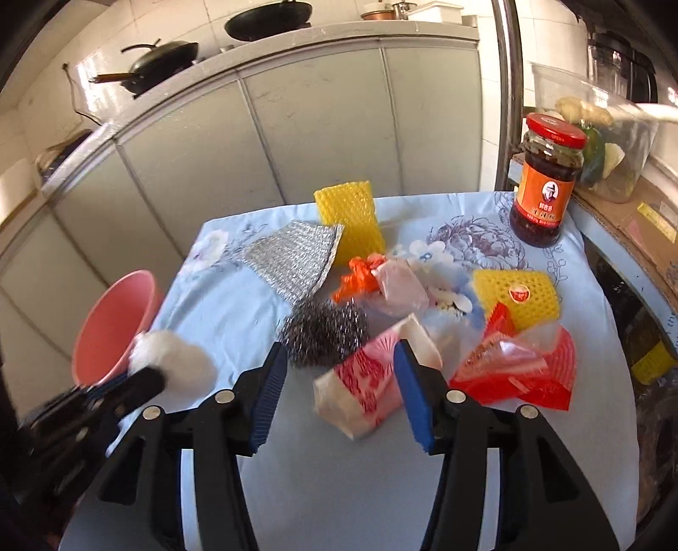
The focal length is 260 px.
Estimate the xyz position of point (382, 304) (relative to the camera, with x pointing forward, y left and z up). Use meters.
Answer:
(0.198, -0.033, -0.019)

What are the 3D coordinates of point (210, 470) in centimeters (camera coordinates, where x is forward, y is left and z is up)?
(4.5, 3.1, -4.6)

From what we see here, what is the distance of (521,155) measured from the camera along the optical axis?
11.77 inches

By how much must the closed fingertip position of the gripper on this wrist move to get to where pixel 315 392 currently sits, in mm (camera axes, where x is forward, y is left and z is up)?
(21, 16, -33)

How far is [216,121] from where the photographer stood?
539 millimetres

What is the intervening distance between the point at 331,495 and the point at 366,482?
0.084 ft

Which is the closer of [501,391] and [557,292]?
[501,391]

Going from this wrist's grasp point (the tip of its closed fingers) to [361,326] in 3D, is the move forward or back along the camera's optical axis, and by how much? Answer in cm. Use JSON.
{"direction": "forward", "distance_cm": 5.1}

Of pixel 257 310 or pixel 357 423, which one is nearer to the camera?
pixel 357 423

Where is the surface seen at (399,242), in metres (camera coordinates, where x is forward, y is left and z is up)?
(0.270, -0.063, 0.039)

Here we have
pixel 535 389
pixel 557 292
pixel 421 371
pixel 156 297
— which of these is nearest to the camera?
pixel 421 371

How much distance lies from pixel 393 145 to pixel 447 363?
2.446 feet

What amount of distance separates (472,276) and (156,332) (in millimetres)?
268

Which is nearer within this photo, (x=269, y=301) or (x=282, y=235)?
(x=269, y=301)

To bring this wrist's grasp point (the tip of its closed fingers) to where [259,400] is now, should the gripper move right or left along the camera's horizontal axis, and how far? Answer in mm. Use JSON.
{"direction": "left", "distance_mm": 28}

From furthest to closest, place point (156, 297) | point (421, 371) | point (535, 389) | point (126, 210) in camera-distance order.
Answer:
point (126, 210)
point (156, 297)
point (535, 389)
point (421, 371)

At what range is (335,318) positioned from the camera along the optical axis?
182 millimetres

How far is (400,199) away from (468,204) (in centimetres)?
8.4

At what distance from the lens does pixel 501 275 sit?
0.645 feet

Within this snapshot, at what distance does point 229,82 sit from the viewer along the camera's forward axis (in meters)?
0.48

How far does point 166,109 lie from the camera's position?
1.500ft

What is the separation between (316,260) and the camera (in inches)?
9.46

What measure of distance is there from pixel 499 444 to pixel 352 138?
78.5 centimetres

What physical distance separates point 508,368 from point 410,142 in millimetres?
800

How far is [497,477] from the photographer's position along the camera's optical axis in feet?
0.36

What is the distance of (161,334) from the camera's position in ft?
0.47

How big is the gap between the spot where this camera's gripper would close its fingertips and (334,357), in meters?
0.05
